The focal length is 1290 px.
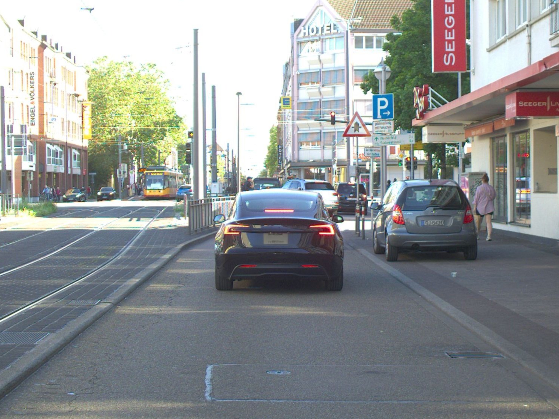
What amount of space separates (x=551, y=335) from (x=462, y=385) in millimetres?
3486

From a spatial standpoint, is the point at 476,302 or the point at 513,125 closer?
the point at 476,302

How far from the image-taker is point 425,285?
19.3m

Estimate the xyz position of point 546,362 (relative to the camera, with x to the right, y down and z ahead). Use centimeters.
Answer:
(230, 131, 1110)

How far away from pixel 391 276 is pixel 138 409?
512 inches

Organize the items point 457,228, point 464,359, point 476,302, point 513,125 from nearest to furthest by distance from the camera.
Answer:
point 464,359 < point 476,302 < point 457,228 < point 513,125

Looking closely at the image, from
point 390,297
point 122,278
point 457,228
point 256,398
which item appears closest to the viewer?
point 256,398

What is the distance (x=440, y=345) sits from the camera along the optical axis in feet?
40.7

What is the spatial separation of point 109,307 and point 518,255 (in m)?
13.3

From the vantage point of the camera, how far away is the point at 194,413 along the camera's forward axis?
8598 mm

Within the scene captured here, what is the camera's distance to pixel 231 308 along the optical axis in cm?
1606

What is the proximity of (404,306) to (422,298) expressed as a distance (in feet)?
4.20

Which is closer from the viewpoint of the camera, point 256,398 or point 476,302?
point 256,398

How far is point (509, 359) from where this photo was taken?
11545mm

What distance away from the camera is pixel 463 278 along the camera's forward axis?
20639mm

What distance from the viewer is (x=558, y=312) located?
1525 centimetres

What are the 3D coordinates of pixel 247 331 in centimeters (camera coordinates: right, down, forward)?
(-34, 127, 1348)

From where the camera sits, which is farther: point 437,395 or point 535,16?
point 535,16

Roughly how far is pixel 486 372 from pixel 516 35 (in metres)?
26.9

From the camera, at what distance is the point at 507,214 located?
121 feet

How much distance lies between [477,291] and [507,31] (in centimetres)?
1976

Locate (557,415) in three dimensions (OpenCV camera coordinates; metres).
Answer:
(1.89, 1.38, 8.74)

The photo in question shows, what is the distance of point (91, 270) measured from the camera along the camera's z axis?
21.9 meters
